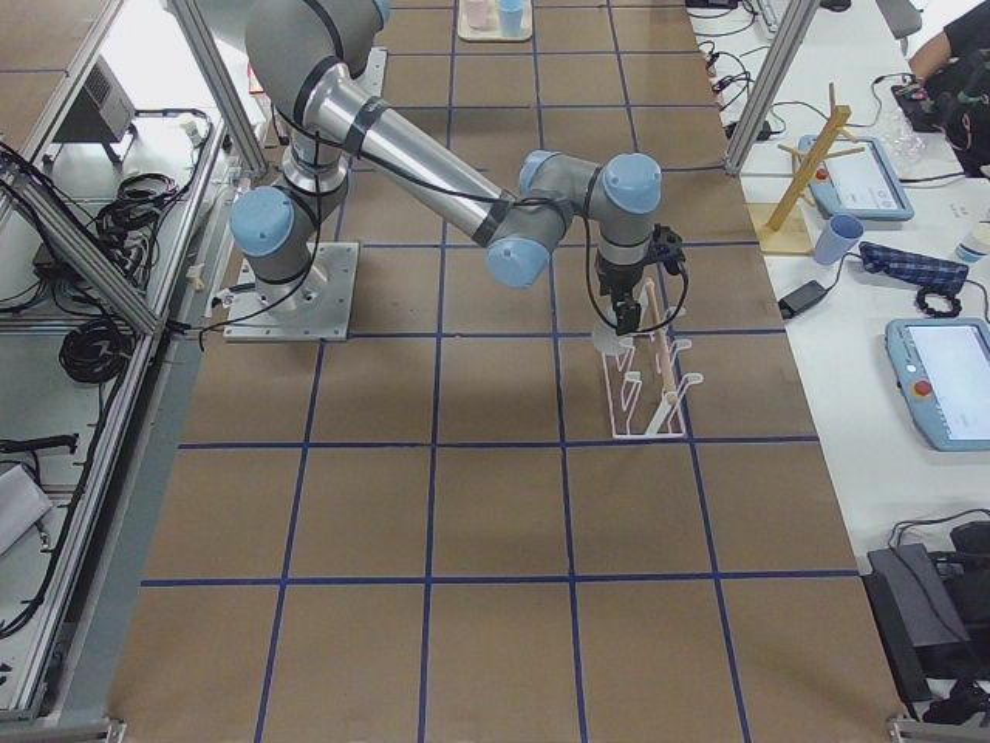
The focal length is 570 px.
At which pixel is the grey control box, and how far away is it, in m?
(101, 110), 2.180 m
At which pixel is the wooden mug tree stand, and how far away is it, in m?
(785, 226), 1.398 m
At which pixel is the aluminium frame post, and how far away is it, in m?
(777, 71), 1.173 m
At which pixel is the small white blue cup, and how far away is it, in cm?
(969, 254), 133.1 cm
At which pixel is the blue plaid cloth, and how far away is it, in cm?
(913, 270), 130.5 cm
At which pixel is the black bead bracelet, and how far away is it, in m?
(921, 296), 1.309 m
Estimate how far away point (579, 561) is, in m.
0.956
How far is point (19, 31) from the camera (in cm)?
165.4
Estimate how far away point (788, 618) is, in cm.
91.0
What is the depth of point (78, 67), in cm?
160.8
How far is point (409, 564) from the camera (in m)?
0.956
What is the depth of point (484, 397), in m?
1.112
